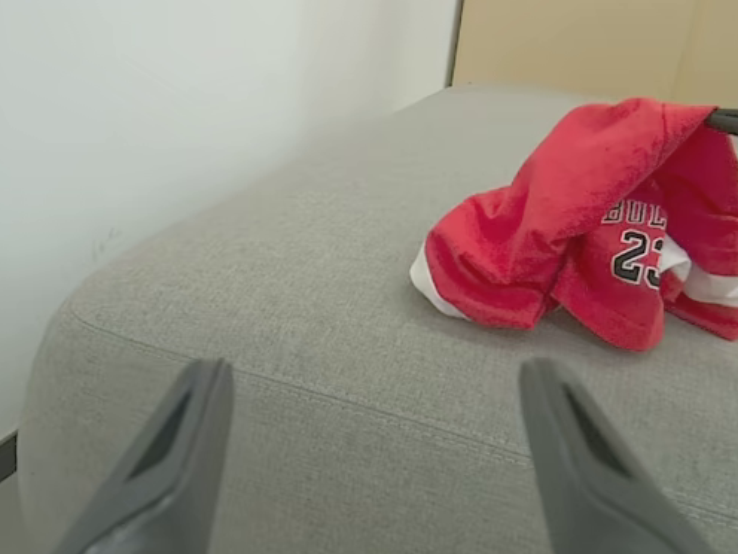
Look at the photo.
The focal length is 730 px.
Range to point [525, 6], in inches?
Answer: It's roughly 74.4 inches from the lens.
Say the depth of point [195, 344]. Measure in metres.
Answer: Somewhere near 0.420 metres.
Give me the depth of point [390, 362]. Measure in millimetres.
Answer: That's 397 millimetres.
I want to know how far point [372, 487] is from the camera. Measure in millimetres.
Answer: It's roughly 379 millimetres from the lens.
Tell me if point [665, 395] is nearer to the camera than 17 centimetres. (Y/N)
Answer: N
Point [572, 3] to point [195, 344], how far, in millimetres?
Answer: About 1718 millimetres, straight-line.
